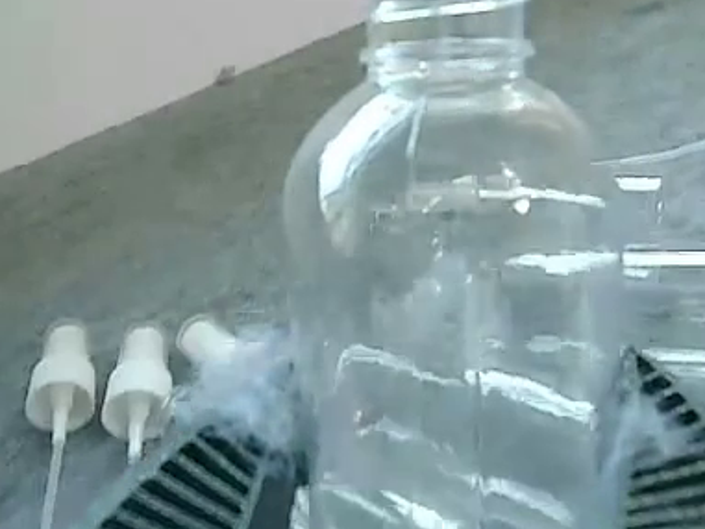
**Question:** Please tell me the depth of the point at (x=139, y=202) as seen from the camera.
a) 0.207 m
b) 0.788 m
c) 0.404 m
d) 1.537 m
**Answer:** c) 0.404 m

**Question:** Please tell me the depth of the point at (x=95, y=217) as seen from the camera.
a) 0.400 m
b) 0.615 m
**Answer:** a) 0.400 m

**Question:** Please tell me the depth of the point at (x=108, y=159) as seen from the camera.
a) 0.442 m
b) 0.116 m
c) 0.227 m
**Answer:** a) 0.442 m

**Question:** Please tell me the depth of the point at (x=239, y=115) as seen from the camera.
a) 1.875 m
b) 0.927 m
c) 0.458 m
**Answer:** c) 0.458 m

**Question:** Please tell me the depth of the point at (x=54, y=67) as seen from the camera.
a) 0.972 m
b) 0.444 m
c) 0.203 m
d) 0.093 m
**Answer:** b) 0.444 m

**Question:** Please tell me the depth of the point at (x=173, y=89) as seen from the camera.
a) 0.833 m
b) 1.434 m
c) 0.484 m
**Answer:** c) 0.484 m

